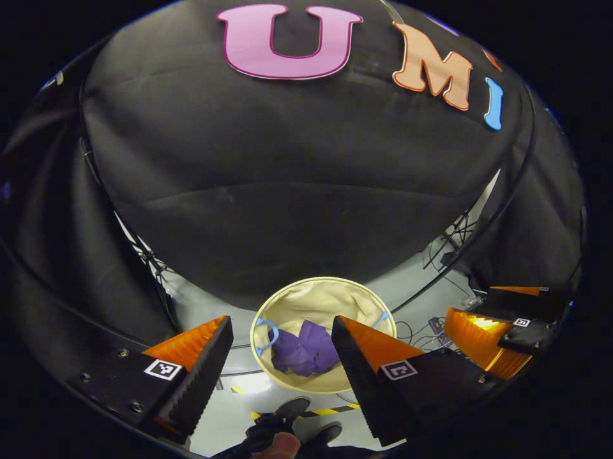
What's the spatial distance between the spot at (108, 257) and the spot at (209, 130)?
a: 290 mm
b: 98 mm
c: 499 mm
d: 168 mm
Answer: a
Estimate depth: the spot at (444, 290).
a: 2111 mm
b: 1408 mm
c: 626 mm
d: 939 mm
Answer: c
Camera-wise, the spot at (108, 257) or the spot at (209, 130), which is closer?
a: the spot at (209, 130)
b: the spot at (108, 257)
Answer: a
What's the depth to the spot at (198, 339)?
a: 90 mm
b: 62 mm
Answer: a
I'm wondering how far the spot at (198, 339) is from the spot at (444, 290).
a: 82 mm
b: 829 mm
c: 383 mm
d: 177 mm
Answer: b
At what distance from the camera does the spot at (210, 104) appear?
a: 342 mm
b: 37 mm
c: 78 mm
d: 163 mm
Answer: d
